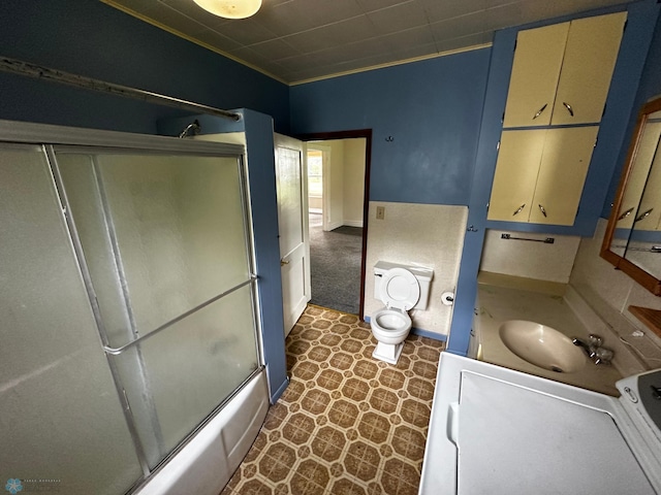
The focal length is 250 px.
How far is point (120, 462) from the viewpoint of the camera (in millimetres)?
979

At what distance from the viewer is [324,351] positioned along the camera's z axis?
91.7 inches

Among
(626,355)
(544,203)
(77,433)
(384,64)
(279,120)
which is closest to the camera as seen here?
(77,433)

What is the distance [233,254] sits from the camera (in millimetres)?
1417

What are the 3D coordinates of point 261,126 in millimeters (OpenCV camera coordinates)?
(-376, -665, 1376)

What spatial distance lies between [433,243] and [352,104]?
1.44 meters

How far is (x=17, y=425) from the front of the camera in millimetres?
724

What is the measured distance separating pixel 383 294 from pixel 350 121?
5.37ft

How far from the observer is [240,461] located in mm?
1445

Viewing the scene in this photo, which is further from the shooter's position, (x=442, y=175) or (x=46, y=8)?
(x=442, y=175)

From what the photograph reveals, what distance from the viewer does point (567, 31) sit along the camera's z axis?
1393 millimetres

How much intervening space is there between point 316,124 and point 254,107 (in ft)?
1.99

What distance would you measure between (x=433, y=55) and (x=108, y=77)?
208 centimetres

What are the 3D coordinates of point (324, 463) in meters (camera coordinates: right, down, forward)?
(-0.03, 1.25, 1.45)

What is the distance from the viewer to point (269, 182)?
1508 mm

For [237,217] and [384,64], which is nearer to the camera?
[237,217]

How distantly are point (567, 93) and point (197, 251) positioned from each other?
223cm

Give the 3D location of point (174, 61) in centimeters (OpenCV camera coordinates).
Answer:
(-96, -115, 154)

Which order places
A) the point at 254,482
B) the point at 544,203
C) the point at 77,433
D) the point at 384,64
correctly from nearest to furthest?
the point at 77,433
the point at 254,482
the point at 544,203
the point at 384,64

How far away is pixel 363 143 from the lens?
20.4 feet

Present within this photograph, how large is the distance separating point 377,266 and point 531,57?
1747 mm

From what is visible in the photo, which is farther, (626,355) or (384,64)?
(384,64)

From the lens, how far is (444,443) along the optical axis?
28.4 inches
